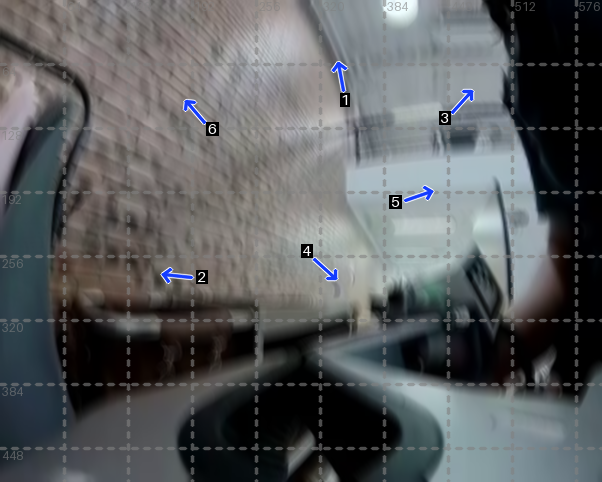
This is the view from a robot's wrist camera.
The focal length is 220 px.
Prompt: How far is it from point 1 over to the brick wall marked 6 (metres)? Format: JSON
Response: {"estimate_m": 4.22}

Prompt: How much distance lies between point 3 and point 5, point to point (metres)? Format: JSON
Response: {"estimate_m": 3.36}

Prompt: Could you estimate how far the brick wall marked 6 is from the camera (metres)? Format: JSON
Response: {"estimate_m": 0.82}

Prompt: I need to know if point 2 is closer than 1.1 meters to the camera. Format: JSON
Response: {"estimate": true}

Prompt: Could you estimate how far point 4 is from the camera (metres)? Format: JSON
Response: {"estimate_m": 2.65}

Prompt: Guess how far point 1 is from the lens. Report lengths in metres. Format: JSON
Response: {"estimate_m": 3.64}

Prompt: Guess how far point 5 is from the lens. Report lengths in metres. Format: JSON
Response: {"estimate_m": 2.71}

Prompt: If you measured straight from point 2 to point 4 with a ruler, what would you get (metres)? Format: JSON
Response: {"estimate_m": 2.17}

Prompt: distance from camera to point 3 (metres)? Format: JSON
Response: {"estimate_m": 3.54}

